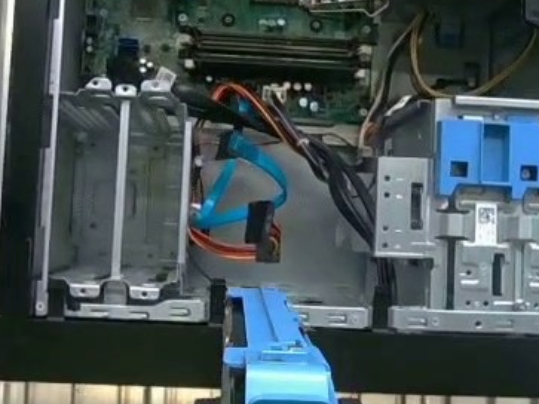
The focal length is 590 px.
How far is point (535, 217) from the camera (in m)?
0.35
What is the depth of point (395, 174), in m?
0.35
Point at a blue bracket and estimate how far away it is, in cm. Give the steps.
Pixel: (517, 155)
Edges: (504, 121), (504, 187)
Apparent span = 187 − 121 = 66 px
Physical span ≈ 4.0 cm
Distance from the camera = focal length × physical span / apparent span = 590 × 4.0 / 66 = 35.8 cm
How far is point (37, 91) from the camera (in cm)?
33.3
